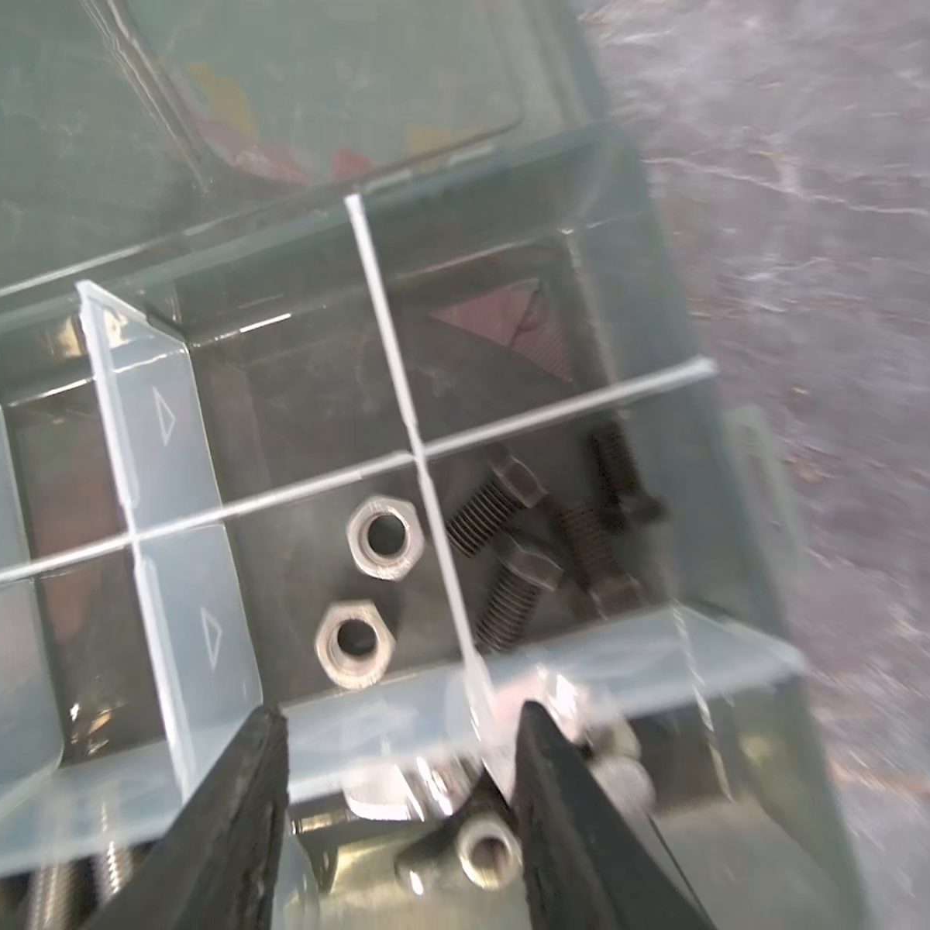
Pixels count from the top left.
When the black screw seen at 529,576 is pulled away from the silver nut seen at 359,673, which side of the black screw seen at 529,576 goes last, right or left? Left
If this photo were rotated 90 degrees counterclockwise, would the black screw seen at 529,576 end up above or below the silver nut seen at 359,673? Above
